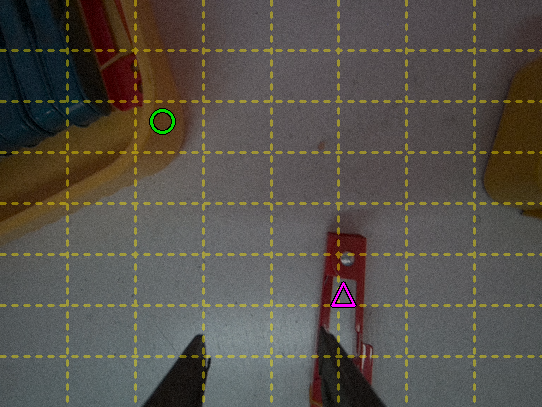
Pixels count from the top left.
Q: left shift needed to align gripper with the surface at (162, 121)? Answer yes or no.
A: yes
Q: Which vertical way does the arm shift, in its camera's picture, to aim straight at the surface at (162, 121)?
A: up
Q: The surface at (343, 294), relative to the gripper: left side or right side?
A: right
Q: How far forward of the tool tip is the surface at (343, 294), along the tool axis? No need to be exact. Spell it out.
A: eighty-eight millimetres
